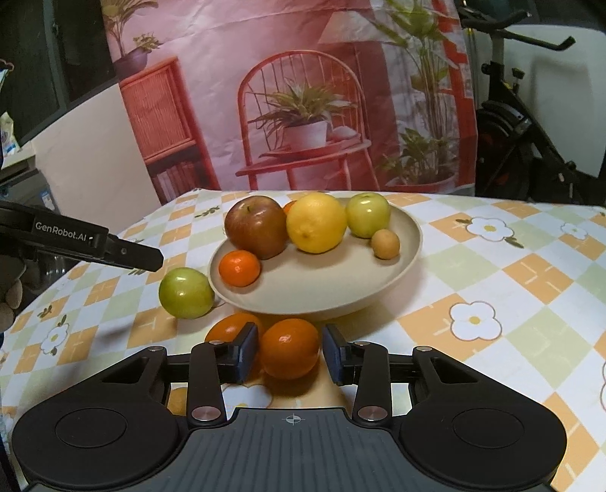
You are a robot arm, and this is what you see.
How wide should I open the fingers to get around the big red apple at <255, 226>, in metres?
0.058 metres

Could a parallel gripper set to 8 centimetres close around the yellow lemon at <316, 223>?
yep

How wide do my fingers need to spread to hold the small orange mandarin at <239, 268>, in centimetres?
3.9 centimetres

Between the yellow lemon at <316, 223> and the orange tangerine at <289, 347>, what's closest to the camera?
the orange tangerine

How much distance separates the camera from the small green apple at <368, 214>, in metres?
0.257 metres

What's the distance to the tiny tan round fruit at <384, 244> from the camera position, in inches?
9.2 inches

